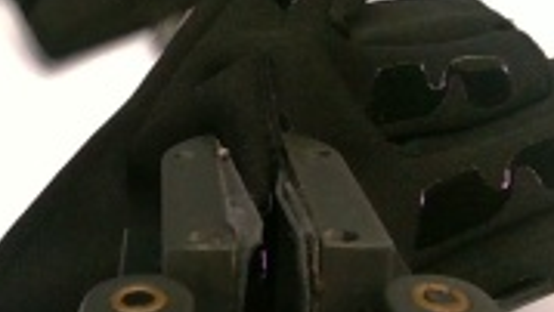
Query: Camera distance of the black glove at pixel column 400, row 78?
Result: Close to 132 millimeters.
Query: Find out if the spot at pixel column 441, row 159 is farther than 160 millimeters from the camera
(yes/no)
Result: No
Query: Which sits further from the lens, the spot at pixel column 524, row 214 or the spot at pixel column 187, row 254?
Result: The spot at pixel column 524, row 214, I'd say.
